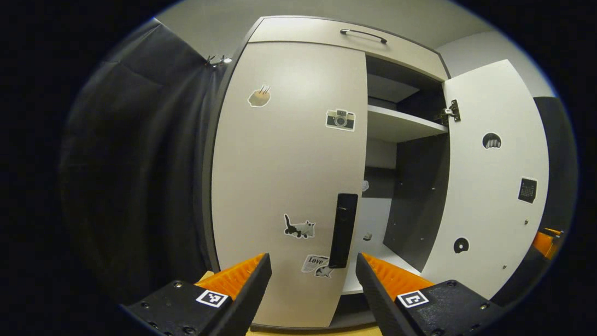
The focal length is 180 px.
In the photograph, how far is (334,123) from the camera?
0.262m

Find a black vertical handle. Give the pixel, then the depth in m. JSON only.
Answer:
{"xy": [343, 230], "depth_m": 0.226}

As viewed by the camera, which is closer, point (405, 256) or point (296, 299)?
point (296, 299)

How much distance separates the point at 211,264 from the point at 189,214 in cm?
67.8

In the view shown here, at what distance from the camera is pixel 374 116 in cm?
31.9

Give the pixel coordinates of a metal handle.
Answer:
[363,34]

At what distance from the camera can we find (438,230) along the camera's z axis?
287 mm

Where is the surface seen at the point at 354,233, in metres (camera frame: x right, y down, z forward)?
(0.081, 0.109, 0.231)

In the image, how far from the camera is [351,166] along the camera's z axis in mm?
261

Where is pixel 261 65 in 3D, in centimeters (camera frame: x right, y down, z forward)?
(-7.1, -21.0, 26.3)

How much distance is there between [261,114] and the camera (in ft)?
0.857

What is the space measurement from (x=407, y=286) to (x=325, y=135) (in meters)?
0.239

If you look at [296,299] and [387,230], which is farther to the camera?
[387,230]

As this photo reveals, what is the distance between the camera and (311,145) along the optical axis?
26.1cm

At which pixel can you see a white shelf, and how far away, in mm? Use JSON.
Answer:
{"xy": [402, 124], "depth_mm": 330}

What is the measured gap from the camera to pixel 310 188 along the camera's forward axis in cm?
26.1

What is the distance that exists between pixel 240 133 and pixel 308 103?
0.392ft

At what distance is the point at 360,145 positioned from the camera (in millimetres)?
262

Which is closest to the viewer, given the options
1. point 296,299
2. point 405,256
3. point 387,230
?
point 296,299

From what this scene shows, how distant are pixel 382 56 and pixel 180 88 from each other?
0.833m
